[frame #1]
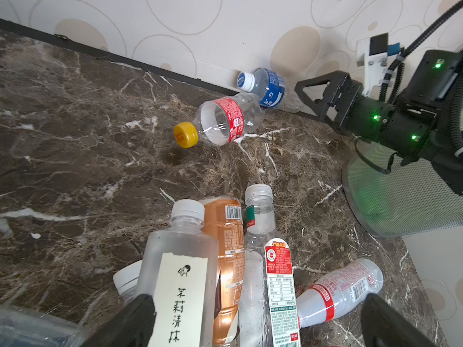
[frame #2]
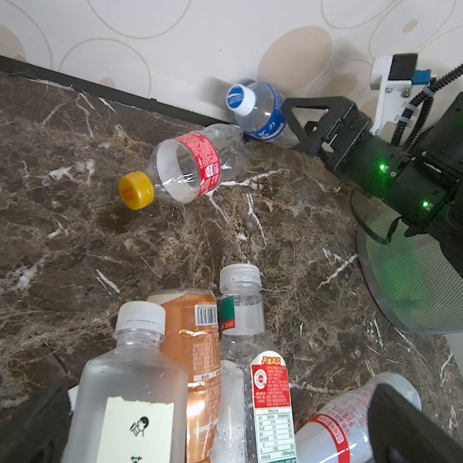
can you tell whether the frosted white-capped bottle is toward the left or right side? Left.
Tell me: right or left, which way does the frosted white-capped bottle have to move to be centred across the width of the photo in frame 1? Left.
